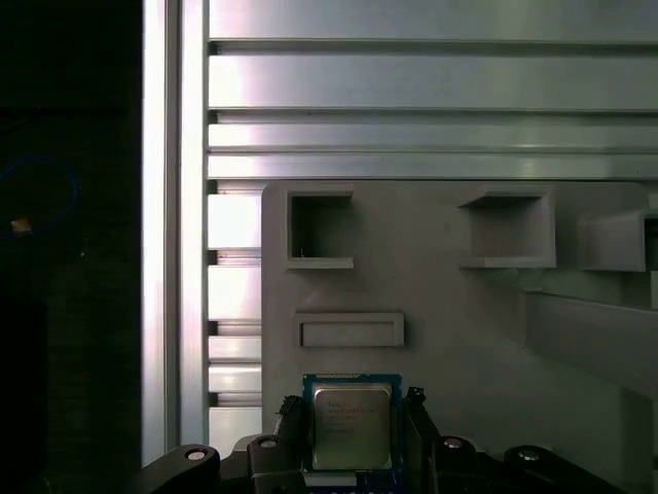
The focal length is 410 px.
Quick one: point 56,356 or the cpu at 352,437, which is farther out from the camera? Point 56,356.
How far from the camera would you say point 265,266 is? 8.9 inches.
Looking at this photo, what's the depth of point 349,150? 9.2 inches.
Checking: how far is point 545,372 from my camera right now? 8.9 inches.
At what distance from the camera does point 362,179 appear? 9.1 inches.
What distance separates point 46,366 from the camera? 42.4 inches.
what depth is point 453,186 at 8.9 inches.
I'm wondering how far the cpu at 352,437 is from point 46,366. 48.4 inches.
